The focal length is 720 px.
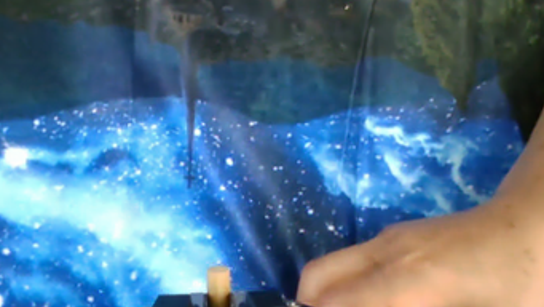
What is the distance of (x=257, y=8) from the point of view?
0.439 m

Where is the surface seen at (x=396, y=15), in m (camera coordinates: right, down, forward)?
(0.089, -0.099, 0.468)

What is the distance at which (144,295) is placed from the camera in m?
0.425

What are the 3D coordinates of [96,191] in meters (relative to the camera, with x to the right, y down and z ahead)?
(-0.110, 0.023, 0.416)

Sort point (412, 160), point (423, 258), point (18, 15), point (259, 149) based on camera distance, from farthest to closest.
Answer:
point (412, 160), point (259, 149), point (18, 15), point (423, 258)

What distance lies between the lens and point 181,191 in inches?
16.86

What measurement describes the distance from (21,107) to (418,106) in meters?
0.269

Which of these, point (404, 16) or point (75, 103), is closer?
point (75, 103)

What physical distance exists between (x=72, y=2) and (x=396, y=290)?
25.8 cm

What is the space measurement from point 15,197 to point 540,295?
0.305 metres

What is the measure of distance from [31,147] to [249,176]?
0.463ft

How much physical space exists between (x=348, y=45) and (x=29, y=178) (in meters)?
0.230

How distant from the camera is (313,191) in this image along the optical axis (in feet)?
1.492

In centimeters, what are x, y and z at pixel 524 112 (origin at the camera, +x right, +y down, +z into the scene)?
(18.4, -3.1, 49.3)

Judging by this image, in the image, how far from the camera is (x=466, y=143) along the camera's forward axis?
48.3cm

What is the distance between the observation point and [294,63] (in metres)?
0.448

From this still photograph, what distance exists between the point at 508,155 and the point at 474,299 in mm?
162

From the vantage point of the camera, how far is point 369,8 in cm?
46.2

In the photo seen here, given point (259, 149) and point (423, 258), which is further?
point (259, 149)

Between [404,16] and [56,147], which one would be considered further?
[404,16]

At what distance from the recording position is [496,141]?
489 millimetres

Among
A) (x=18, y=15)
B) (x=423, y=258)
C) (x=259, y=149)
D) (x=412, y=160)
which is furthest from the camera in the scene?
(x=412, y=160)

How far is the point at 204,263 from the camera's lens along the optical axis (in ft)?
1.423
